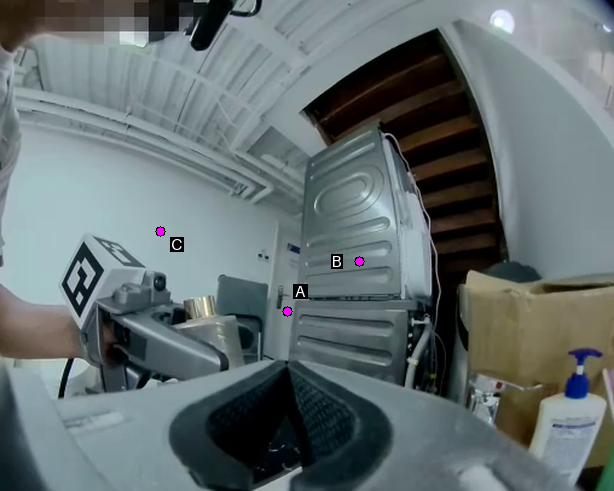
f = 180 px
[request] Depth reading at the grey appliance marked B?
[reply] Approx. 27.0 in.
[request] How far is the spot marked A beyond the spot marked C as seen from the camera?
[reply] Approx. 40.9 in.
